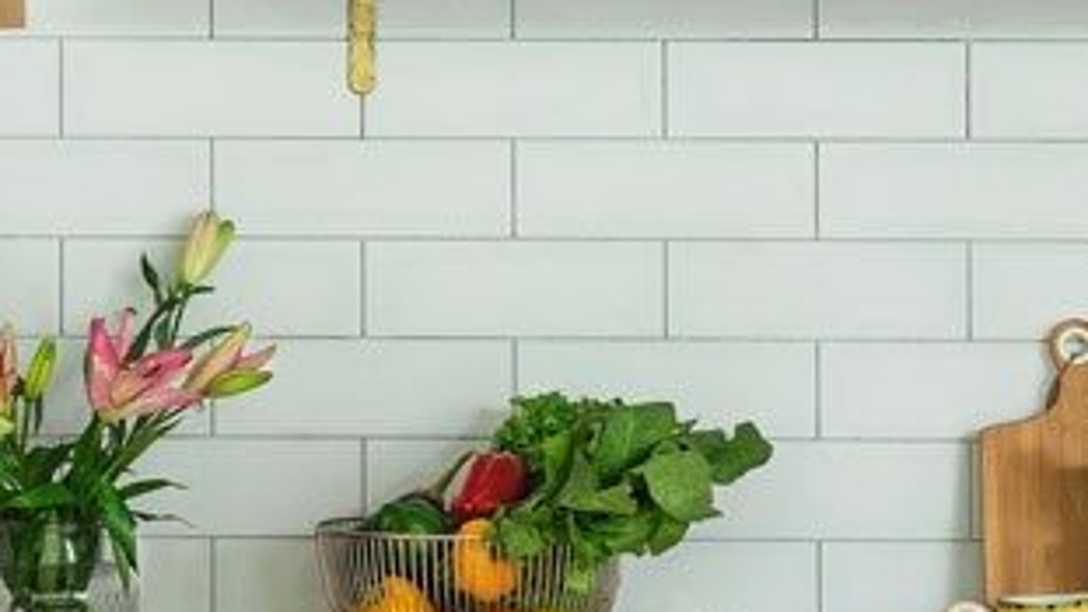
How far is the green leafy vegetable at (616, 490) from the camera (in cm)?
365.4
